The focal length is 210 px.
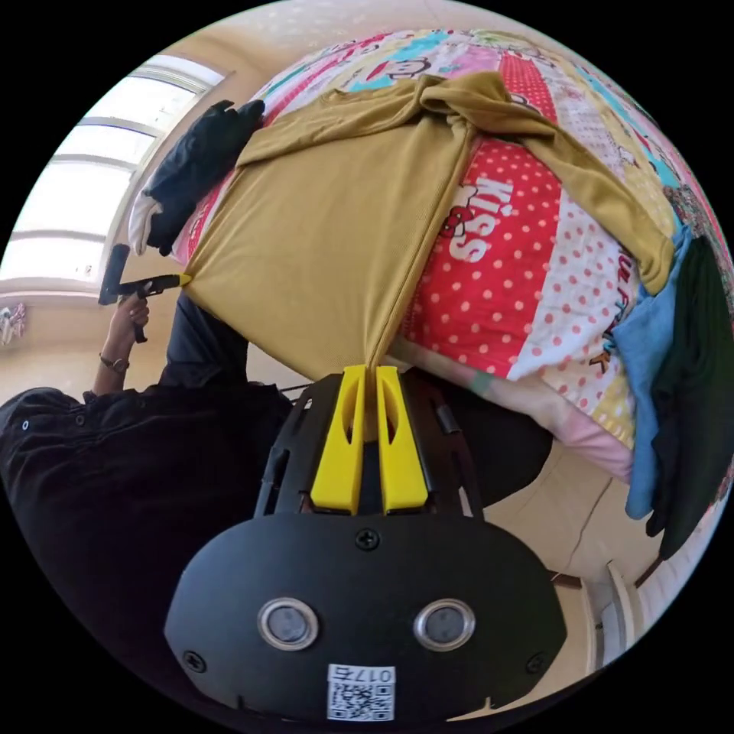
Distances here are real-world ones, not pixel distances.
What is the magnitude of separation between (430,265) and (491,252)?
0.055 m

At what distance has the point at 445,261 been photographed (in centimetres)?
16.4

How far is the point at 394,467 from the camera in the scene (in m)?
0.068

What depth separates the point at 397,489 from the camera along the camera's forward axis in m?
0.061

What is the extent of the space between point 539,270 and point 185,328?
616 millimetres

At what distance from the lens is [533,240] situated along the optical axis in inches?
5.18

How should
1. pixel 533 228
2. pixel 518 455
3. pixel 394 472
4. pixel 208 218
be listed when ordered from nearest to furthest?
1. pixel 394 472
2. pixel 533 228
3. pixel 518 455
4. pixel 208 218

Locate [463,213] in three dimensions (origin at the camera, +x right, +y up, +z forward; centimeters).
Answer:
(8.8, 14.6, 15.3)

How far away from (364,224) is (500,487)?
0.315 meters

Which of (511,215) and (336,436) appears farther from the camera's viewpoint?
(511,215)

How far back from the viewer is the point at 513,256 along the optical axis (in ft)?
0.460

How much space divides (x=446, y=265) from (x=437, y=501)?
17.5cm

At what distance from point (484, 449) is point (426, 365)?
0.110m

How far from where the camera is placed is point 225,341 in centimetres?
41.6

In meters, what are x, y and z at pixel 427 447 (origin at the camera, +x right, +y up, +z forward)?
(0.021, -0.027, 0.074)

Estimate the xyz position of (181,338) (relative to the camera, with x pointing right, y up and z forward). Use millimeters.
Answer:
(-425, 81, 380)

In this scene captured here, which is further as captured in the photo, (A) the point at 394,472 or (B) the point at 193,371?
(B) the point at 193,371

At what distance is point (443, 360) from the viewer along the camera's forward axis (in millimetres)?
188

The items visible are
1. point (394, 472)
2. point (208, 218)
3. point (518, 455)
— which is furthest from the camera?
point (208, 218)

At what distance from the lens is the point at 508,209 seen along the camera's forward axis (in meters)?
0.137

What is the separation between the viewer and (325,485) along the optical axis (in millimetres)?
62

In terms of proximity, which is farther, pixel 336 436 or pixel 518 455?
pixel 518 455

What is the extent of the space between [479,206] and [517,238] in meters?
0.047
